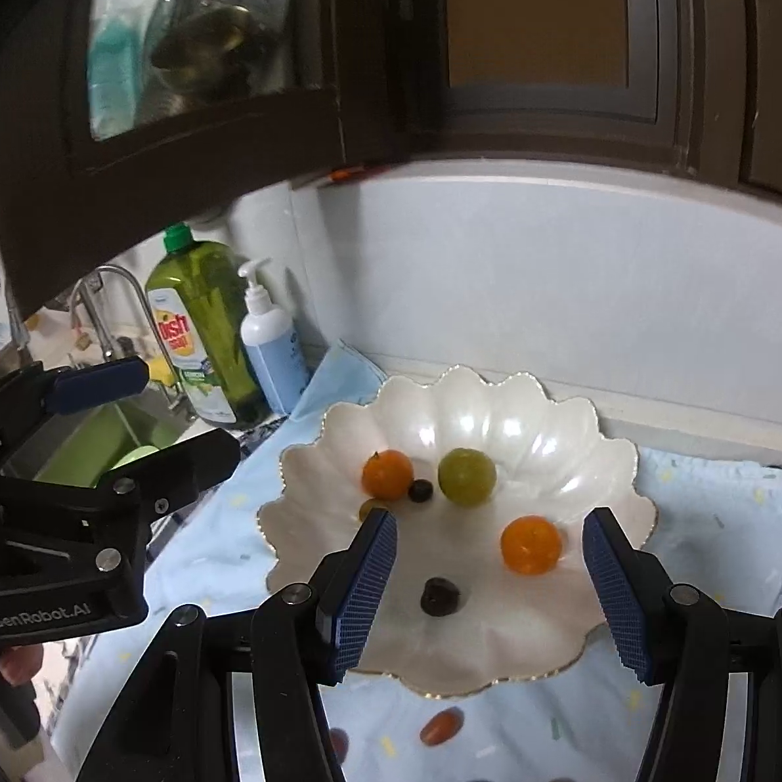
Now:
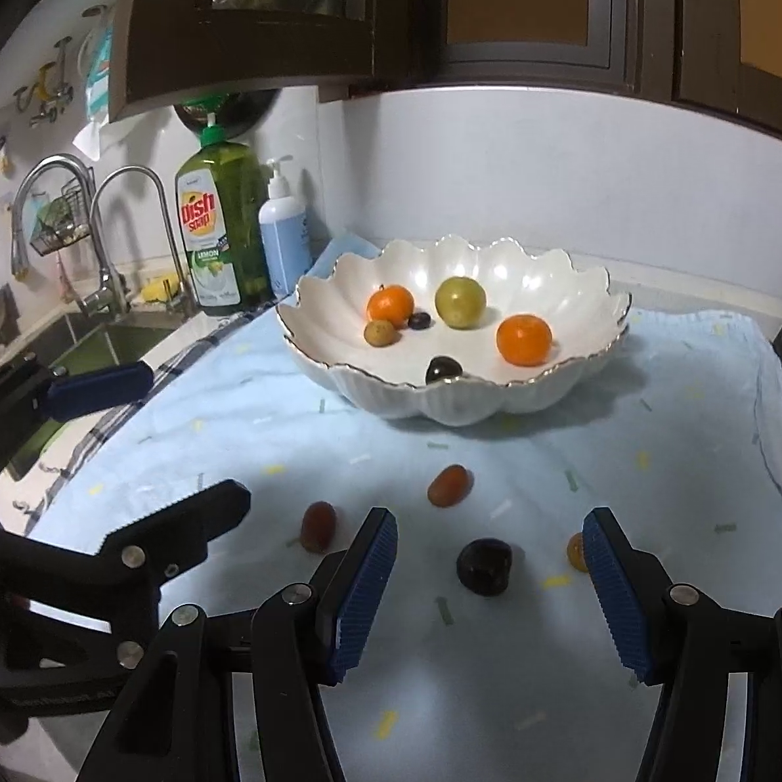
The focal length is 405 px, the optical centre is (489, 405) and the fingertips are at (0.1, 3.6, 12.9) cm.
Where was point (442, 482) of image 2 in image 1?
[434, 726]
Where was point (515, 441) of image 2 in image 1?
[508, 676]
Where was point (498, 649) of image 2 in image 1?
out of view
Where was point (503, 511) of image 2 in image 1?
[487, 753]
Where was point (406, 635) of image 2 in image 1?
out of view
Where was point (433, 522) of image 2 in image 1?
[421, 761]
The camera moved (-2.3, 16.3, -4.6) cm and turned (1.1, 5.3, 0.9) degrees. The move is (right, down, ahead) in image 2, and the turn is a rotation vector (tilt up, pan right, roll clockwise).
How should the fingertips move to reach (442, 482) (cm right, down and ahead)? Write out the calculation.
Same point in image 1: (434, 726)
Lens distortion: too large to triangulate
Estimated depth ≈ 23.0 cm
Right of the camera = (x - centre x) × depth / focal length = (442 - 489) × 23.0 / 405 = -2.7 cm
Down from the camera = (y - centre y) × depth / focal length = (482 - 405) × 23.0 / 405 = 4.4 cm
Offset = (right, down, depth) - fingertips = (-2.7, 4.4, 23.0) - (0.1, 3.6, 12.9) = (-2.8, 0.8, 10.1) cm
Would the fingertips close on that exact spot? no
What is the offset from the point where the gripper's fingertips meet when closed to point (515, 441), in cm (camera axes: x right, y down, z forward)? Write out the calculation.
Same point in image 1: (508, 676)
Lens distortion: too large to triangulate
Estimated depth ≈ 27.2 cm
Right of the camera = (x - centre x) × depth / focal length = (515 - 489) × 27.2 / 405 = 1.7 cm
Down from the camera = (y - centre y) × depth / focal length = (441 - 405) × 27.2 / 405 = 2.4 cm
Offset = (right, down, depth) - fingertips = (1.7, 2.4, 27.2) - (0.1, 3.6, 12.9) = (1.6, -1.2, 14.3) cm
Would the fingertips close on that exact spot? no
